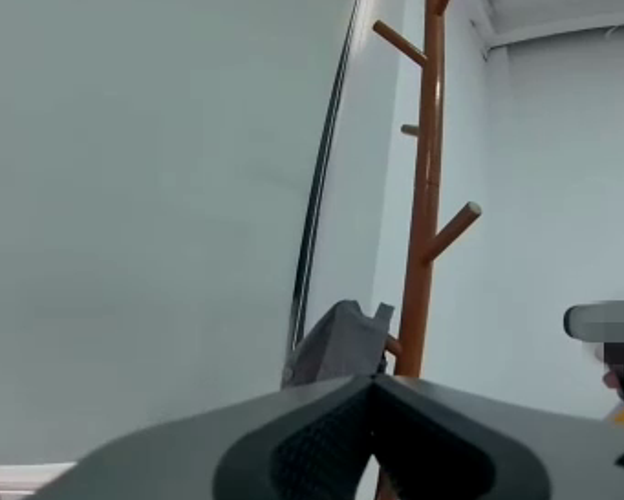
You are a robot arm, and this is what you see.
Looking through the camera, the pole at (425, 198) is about 29.6 cm away.
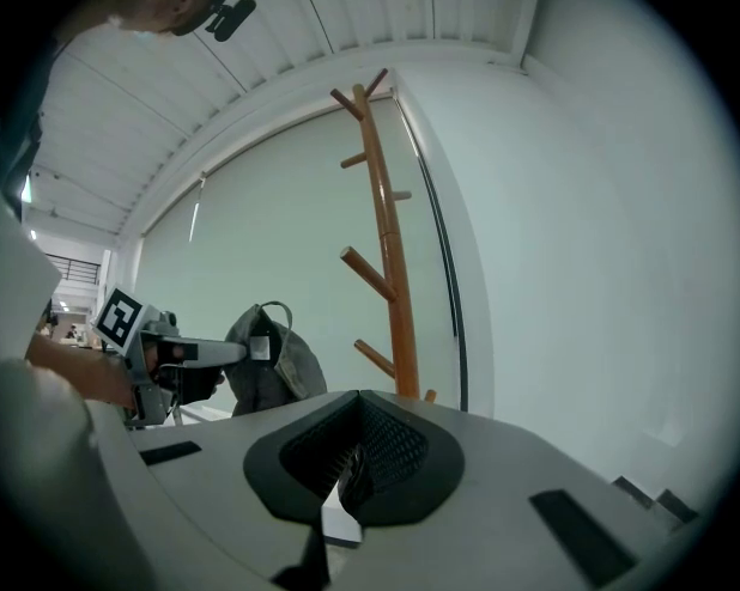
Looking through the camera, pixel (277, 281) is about 85.7 cm away.
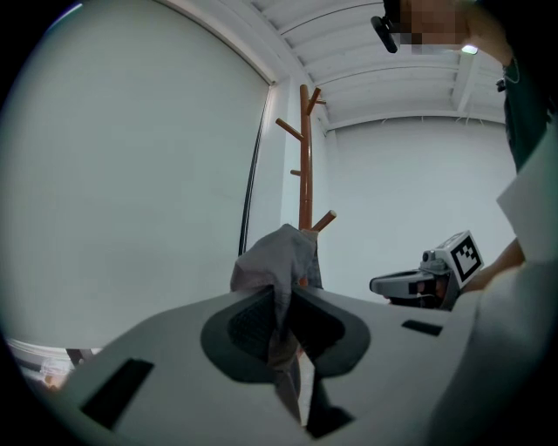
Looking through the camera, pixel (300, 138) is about 32.5 cm away.
